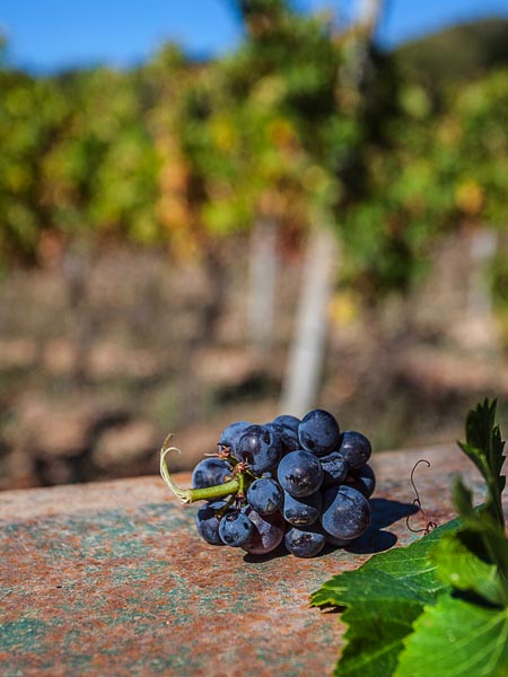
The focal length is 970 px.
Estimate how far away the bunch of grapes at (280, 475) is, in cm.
38.8
